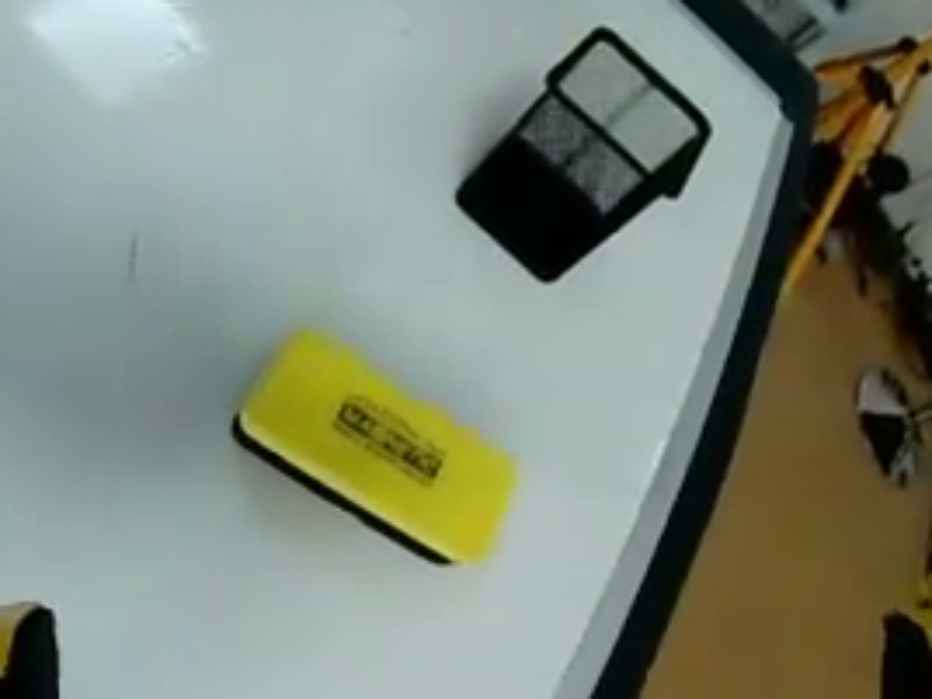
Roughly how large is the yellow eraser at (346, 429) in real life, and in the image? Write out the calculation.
True size ≈ 10.4 cm
Edges: (266, 376), (494, 528)
Apparent size = sqrt((494 - 266)^2 + (528 - 376)^2) = 274 px
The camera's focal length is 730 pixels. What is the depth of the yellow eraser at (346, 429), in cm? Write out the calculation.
Depth = focal length * true size / apparent size = 730 * 10.4 / 274 = 27.7 cm
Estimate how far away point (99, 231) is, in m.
0.281
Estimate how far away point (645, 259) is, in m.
0.438
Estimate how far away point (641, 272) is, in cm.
42.9
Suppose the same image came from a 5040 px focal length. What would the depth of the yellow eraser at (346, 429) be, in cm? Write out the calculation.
Depth = focal length * true size / apparent size = 5040 * 10.4 / 274 = 191.3 cm
